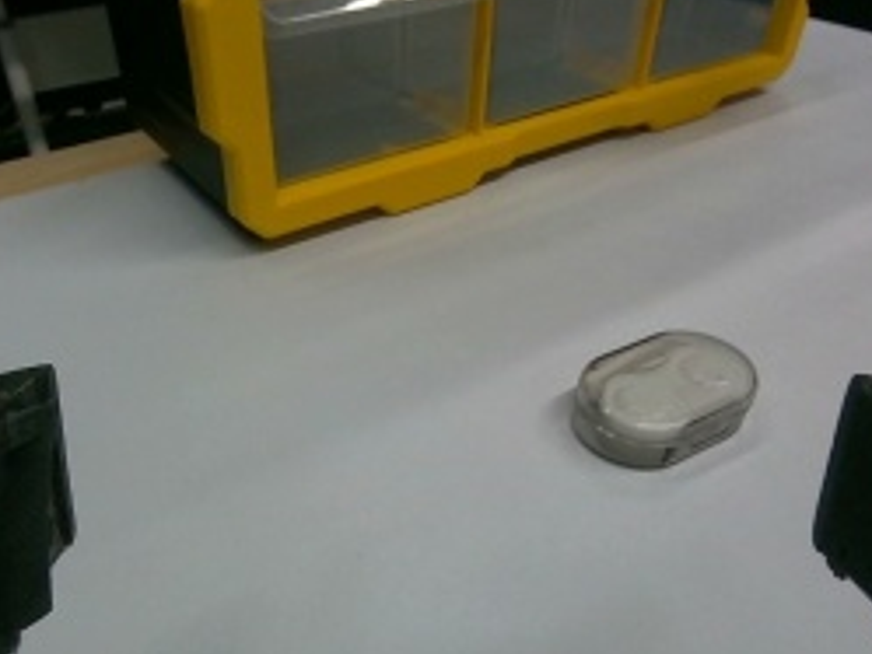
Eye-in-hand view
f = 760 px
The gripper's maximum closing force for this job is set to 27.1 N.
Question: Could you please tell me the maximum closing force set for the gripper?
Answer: 27.1 N

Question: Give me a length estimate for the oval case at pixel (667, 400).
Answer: 6.4 cm

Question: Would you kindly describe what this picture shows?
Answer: A small translucent oval case sits on a white surface between two dark gripper fingers, with a yellow-framed unit with clear-fronted compartments behind it.

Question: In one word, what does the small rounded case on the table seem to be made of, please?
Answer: Plastic

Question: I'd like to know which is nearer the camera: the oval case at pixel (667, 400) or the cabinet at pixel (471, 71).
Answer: the oval case

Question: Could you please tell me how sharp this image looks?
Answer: The image is rather soft and slightly blurry.

